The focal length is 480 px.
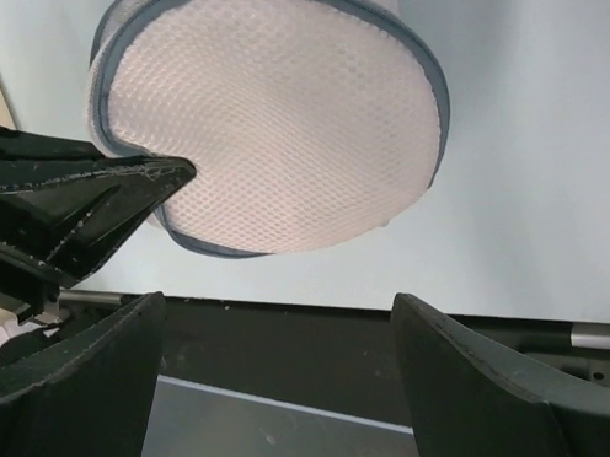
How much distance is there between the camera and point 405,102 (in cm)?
20.5

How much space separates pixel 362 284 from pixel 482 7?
221 millimetres

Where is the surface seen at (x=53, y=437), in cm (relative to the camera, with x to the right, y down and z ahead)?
(-4.2, 3.5, 7.6)

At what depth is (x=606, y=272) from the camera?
1.035 ft

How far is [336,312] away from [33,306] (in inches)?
10.60

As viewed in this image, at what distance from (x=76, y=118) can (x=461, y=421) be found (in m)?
0.489

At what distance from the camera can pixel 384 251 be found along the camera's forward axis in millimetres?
382

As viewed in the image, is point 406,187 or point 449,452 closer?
point 449,452

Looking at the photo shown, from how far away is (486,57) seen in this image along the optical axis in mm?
287

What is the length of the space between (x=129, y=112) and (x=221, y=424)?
0.504m

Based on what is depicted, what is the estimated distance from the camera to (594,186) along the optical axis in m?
0.295

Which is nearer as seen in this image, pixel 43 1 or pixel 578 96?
pixel 578 96

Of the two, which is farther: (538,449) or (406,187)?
(406,187)

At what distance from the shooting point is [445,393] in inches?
4.07

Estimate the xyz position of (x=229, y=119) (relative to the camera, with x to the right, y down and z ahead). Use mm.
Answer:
(-34, -47, 208)

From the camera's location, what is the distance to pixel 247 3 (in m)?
0.175

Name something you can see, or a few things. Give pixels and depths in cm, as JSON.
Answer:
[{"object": "bag", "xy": [277, 118], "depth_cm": 20.7}]

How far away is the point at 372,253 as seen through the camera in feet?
1.275
